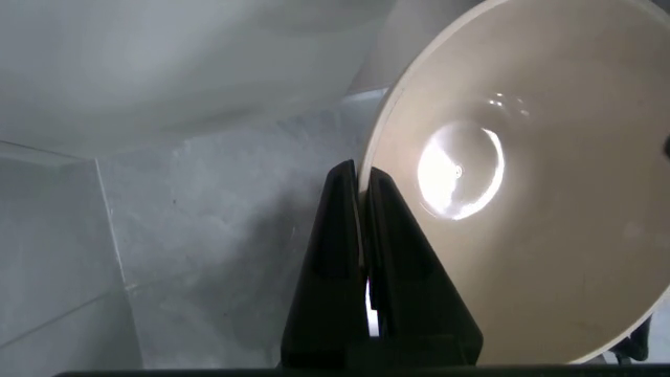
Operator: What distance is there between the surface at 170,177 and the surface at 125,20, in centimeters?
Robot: 45.2
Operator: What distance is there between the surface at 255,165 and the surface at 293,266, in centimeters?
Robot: 20.5
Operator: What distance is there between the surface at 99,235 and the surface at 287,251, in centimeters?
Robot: 31.8
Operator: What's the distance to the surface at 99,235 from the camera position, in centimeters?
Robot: 57.3
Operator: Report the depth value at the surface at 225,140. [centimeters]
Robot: 64.1
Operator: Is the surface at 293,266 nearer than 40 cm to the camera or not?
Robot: no
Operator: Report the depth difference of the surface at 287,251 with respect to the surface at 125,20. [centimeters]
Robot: 45.1
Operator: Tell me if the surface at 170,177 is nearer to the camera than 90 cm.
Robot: yes
